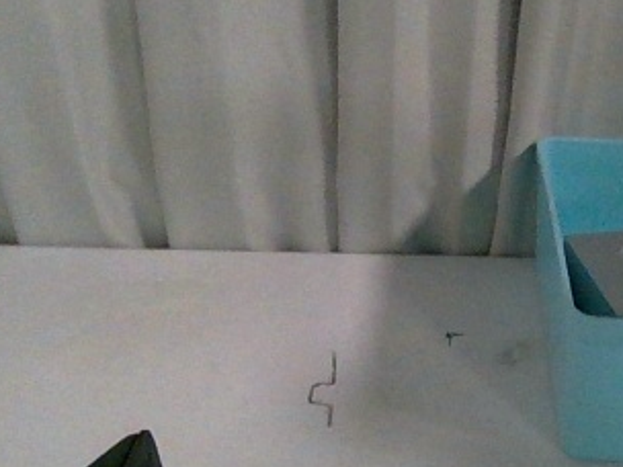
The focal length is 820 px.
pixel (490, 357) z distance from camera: 21 inches.
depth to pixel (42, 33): 23 inches.
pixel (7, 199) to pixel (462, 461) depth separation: 8 inches.
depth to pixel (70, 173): 25 inches.
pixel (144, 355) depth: 22 inches.
